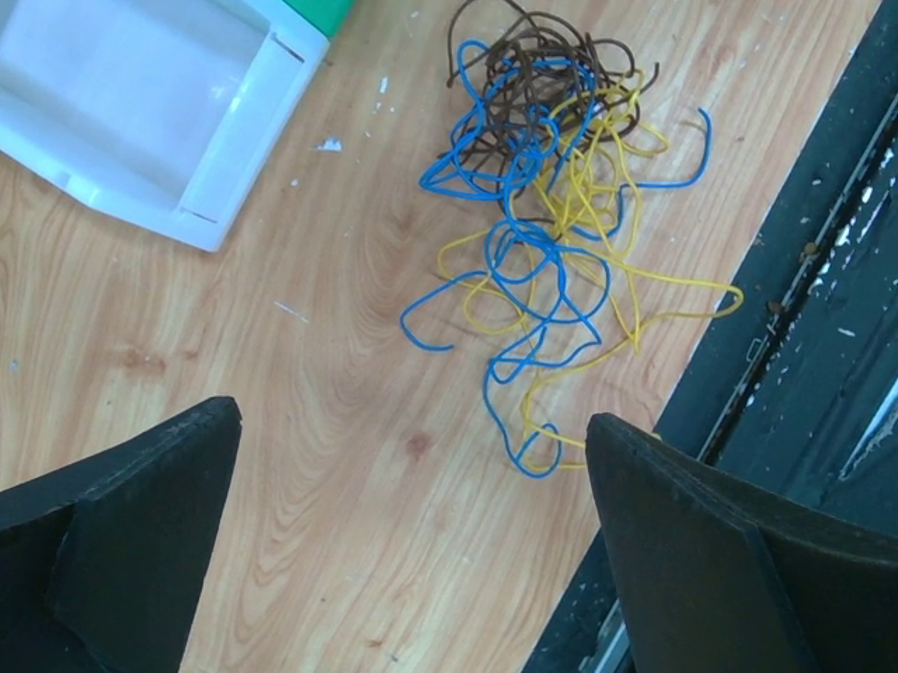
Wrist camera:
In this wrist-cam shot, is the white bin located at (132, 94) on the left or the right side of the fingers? left
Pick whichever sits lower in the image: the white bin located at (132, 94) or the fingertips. the fingertips
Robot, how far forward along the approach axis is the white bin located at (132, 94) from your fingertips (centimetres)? 23.2
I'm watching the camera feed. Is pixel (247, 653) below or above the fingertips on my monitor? below
